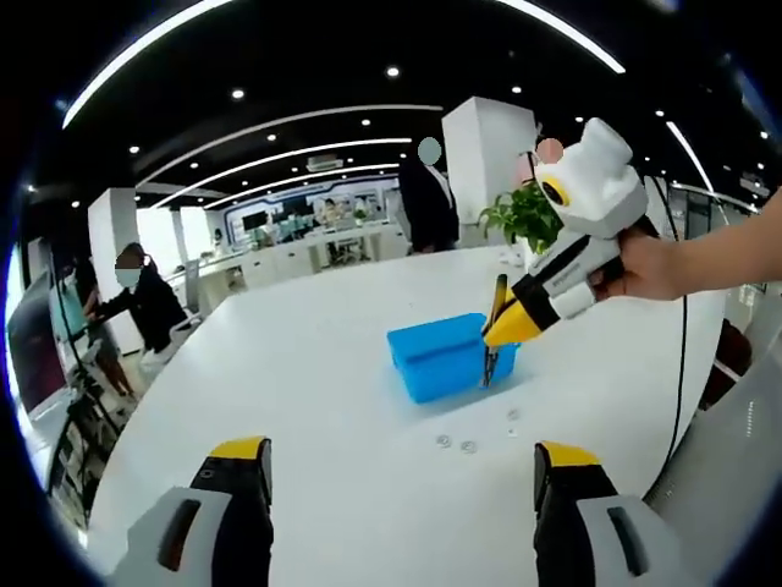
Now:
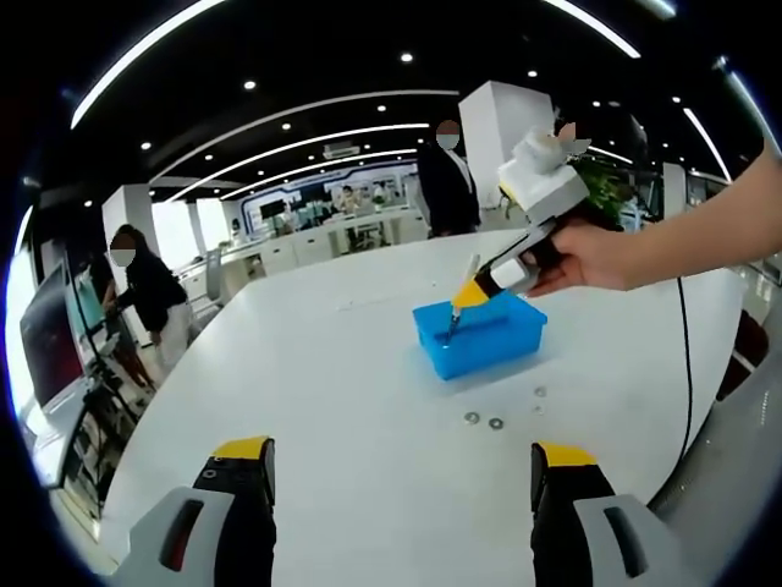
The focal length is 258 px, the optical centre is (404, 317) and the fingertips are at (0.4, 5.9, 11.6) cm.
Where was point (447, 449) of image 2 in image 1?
[420, 472]
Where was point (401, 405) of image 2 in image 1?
[375, 428]
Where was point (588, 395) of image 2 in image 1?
[562, 417]
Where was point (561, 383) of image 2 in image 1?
[536, 405]
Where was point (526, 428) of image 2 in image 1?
[499, 451]
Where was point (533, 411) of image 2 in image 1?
[506, 434]
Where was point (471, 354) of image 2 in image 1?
[443, 377]
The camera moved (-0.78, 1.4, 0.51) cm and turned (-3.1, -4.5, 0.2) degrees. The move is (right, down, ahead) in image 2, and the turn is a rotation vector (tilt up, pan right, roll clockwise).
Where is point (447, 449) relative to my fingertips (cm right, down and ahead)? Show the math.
Match in image 1: (420, 472)
Lens distortion: too large to triangulate
Depth ≈ 23.2 cm
Right of the camera ≈ 4.3 cm
Down from the camera ≈ 13.3 cm
Offset = (right, down, depth) - fingertips = (4.3, 13.3, 23.2) - (0.4, 5.9, 11.6) = (3.9, 7.4, 11.6) cm
Between the fingers? no
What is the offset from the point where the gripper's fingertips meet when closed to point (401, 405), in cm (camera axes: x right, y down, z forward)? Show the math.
Match in image 1: (375, 428)
Lens distortion: small
With the camera's turn undone = (375, 428) rotated by (3.1, 4.5, -0.2) degrees = (396, 411)
Disparity in y = 411 - 405 = 6 px, too small to triangulate
Depth ≈ 29.9 cm
Right of the camera ≈ -0.4 cm
Down from the camera ≈ 10.7 cm
Offset = (right, down, depth) - fingertips = (-0.4, 10.7, 29.9) - (0.4, 5.9, 11.6) = (-0.8, 4.8, 18.3) cm
Between the fingers? no
